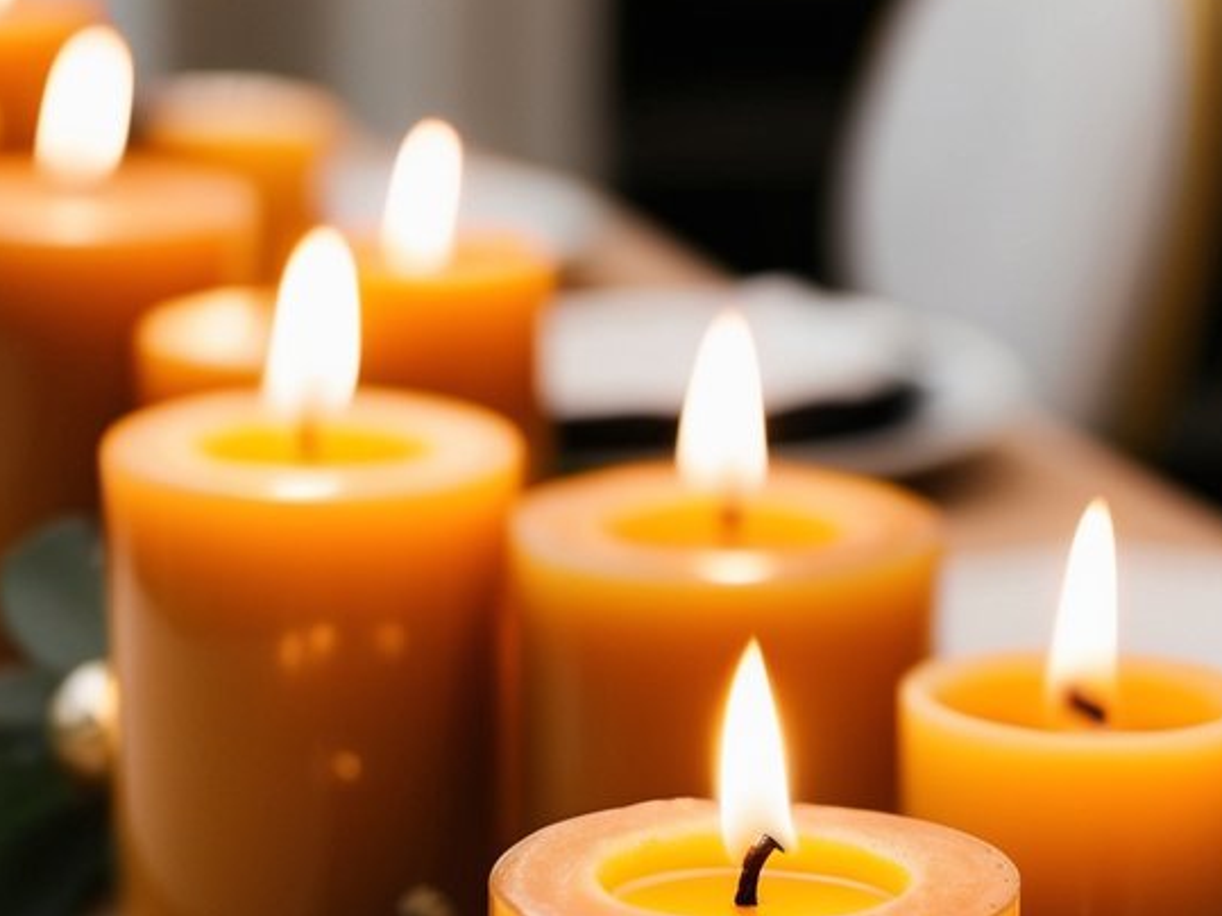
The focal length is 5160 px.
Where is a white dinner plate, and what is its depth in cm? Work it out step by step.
Pixel: (794, 366)
Edges: (540, 338), (1025, 393)
Size in pixels = √((1025 - 540)² + (393 - 338)²) = 488 px
True size ≈ 14.3 cm
Depth = focal length · true size / size in pixels = 5160 · 14.3 / 488 = 151.2 cm
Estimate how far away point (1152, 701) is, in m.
0.915
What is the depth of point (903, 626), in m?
0.991
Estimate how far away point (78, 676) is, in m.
1.127
